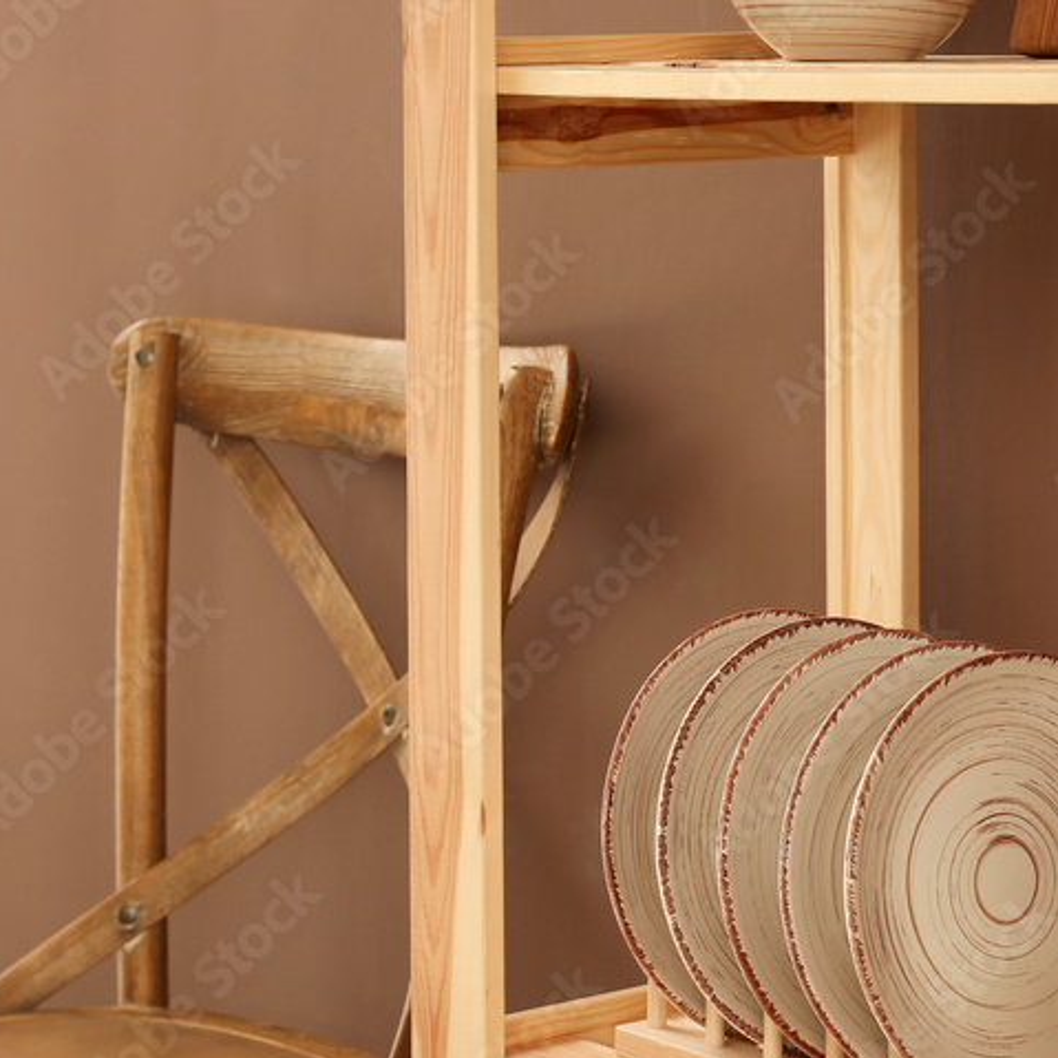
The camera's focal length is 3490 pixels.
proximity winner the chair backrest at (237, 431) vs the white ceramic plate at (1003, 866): white ceramic plate
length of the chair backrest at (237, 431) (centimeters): 43
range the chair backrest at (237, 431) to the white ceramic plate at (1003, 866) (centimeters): 86
